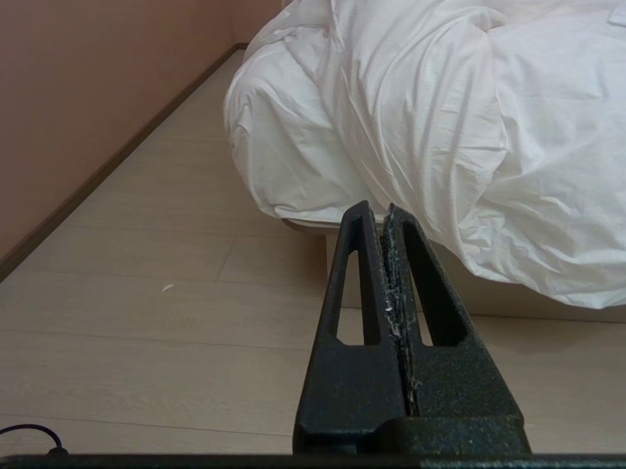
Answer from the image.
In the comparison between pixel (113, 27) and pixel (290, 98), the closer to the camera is pixel (290, 98).
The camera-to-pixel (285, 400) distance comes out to 84.8 cm.
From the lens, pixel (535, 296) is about 92.1 cm away.
